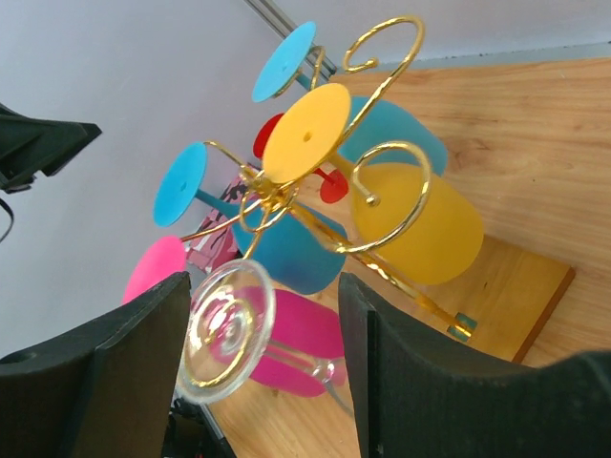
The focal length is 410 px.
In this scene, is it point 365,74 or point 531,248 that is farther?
point 365,74

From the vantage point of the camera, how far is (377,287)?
22.92 inches

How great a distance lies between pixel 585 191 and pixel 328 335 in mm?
329

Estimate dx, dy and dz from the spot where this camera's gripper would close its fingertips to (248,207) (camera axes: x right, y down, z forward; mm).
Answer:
(-24, -34, 135)

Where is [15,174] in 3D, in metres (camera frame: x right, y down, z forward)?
(-0.261, -0.050, 0.351)

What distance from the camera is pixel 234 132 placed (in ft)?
2.953

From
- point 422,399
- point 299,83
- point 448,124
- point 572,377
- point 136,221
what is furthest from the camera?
point 299,83

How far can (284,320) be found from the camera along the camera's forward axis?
0.316m

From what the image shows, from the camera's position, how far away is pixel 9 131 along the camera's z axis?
0.346 meters

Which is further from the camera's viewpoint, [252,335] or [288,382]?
[288,382]

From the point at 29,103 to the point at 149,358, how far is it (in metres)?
0.766

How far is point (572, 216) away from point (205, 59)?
69.6 cm

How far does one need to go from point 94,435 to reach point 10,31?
804 mm

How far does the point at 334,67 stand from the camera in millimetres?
948

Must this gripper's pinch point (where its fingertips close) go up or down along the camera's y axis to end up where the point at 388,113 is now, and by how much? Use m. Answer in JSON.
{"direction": "up", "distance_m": 0.119}

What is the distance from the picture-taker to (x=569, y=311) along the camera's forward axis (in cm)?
41.2

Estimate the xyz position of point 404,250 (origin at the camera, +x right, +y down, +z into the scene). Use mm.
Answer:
(72, 16, 305)

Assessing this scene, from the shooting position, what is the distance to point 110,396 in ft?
0.251

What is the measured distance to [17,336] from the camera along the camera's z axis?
0.766 m

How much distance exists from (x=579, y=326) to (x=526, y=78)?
0.342 meters

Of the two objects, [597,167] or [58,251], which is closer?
[597,167]

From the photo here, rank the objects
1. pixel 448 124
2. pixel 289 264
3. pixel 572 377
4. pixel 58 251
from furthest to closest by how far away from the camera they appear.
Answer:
1. pixel 58 251
2. pixel 448 124
3. pixel 289 264
4. pixel 572 377

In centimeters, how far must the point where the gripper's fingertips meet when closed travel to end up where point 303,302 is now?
19.0

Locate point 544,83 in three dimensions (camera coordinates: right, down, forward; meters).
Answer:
(0.308, -0.189, 0.545)

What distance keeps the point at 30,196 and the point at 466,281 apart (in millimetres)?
734

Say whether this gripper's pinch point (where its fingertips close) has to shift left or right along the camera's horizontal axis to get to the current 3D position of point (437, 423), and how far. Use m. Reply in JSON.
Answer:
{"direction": "right", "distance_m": 0.034}

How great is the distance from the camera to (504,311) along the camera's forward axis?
0.432 meters
